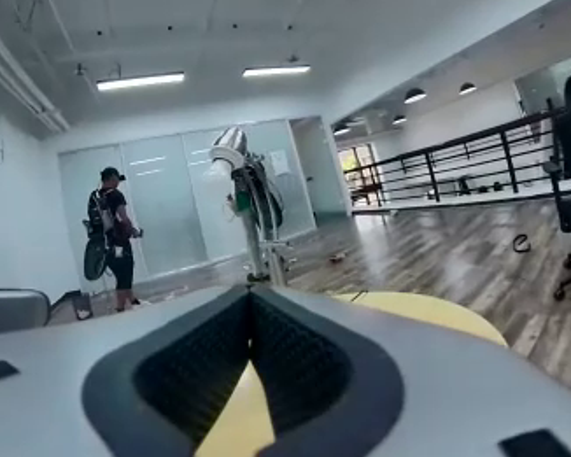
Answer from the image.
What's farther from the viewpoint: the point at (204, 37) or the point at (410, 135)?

The point at (410, 135) is more distant.

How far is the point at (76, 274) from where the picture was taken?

Roughly 3.75m from the viewpoint.

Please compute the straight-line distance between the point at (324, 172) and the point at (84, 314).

They're about 5.11m apart.

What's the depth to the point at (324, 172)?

Looks like 5.85m.

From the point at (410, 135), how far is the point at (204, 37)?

I get 5.25m.

